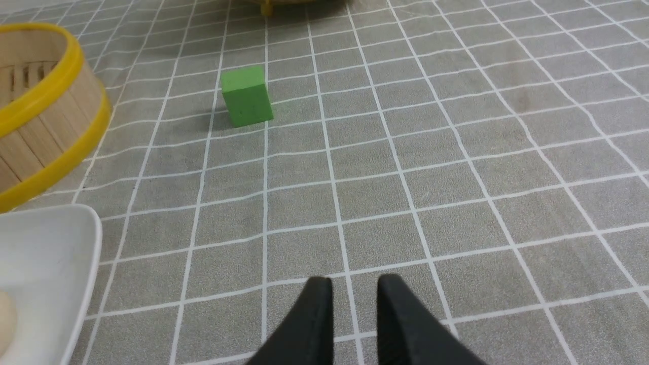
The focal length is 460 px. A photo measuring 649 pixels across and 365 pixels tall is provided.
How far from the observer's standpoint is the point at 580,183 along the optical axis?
11.81 inches

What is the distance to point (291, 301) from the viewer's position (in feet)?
0.85

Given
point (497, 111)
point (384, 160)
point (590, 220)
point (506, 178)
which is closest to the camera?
point (590, 220)

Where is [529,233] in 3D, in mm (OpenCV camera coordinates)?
(116, 26, 275)

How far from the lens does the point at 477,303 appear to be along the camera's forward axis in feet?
0.81

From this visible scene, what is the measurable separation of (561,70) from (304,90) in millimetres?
226

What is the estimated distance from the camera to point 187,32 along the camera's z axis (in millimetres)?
562

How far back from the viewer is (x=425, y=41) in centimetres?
46.9

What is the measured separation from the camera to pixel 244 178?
346mm

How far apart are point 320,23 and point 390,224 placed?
1.070 feet

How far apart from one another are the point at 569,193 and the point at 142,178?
306 millimetres

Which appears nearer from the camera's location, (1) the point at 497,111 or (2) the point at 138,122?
(1) the point at 497,111

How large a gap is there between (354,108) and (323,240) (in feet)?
0.49

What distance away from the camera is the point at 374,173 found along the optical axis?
332 millimetres

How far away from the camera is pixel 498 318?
0.24m

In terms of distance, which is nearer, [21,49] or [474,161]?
[474,161]

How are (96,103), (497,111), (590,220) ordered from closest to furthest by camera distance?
1. (590,220)
2. (497,111)
3. (96,103)

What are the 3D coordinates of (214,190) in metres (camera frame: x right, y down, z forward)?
(-0.089, 0.000, 0.341)

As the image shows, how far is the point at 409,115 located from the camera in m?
0.38

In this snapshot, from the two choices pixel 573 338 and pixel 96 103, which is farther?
pixel 96 103

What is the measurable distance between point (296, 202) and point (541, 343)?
0.17 meters

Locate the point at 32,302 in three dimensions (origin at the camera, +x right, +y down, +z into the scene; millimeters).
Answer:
(-180, 66, 275)

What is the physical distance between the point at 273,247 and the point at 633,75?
1.074ft
